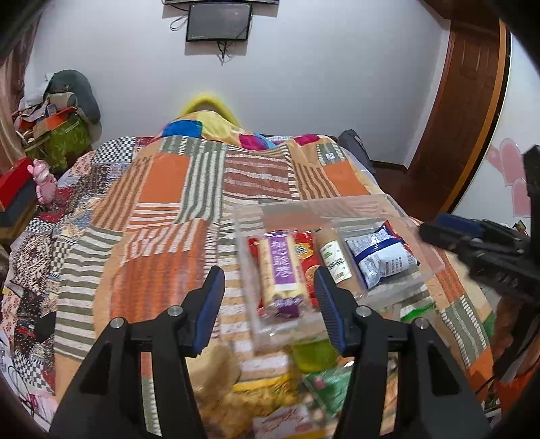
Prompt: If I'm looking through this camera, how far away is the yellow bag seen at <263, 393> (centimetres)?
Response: Approximately 13.9 centimetres.

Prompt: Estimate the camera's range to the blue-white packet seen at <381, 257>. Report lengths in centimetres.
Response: About 24.3 centimetres from the camera.

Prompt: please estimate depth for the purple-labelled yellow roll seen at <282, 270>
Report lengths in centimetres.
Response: About 21.3 centimetres from the camera.

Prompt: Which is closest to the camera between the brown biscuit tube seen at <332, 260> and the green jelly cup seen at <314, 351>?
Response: The green jelly cup is nearer.

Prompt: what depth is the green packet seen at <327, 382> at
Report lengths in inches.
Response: The green packet seen at <327, 382> sits about 5.9 inches away.

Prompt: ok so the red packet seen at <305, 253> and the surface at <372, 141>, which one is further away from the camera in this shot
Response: The surface at <372, 141> sits farther back.

